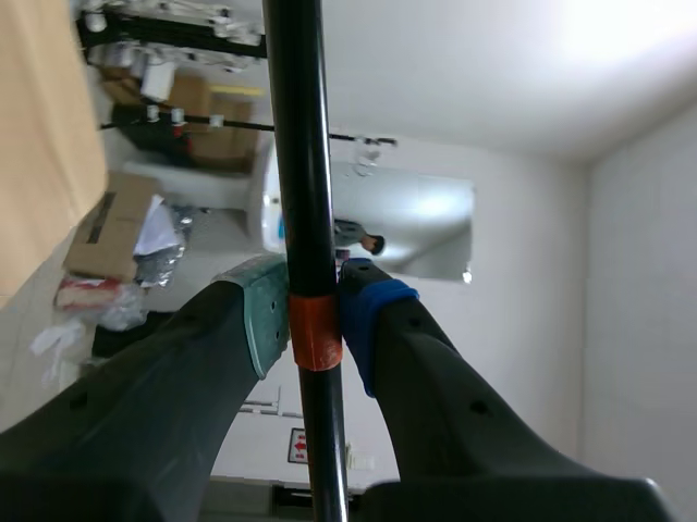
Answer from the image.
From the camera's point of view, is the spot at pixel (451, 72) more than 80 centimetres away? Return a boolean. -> true
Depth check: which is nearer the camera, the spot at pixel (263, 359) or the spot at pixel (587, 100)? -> the spot at pixel (263, 359)
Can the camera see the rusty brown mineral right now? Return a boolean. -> false
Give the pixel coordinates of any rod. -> (296, 152)
